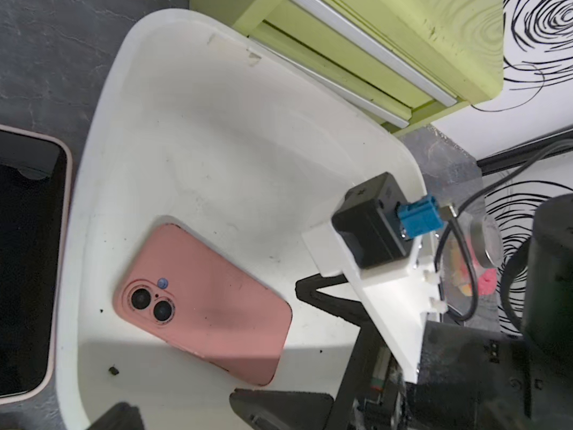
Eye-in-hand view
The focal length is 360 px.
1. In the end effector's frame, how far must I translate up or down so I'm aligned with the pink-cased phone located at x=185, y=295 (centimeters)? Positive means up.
-9.1
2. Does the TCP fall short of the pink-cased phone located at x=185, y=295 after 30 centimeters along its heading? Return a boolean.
false
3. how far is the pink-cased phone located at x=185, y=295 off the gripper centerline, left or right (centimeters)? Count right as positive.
-9.5
